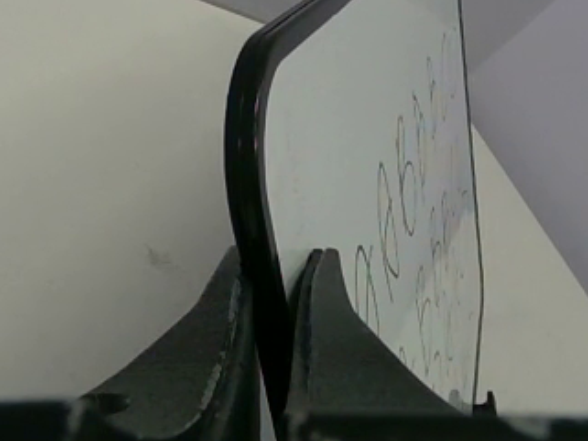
Along the camera's viewing axis, how much farther is pixel (169, 22) than pixel (189, 352)? Reply in plain English.
Pixel (169, 22) is more remote from the camera than pixel (189, 352) by 45.3 cm.

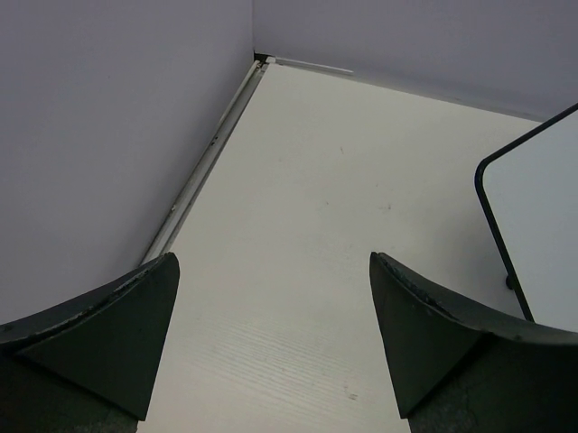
Along the camera's viewing axis, how much farther is pixel (377, 175) than pixel (461, 358)? Reply in plain English.
Pixel (377, 175) is more remote from the camera than pixel (461, 358) by 51.1 cm.

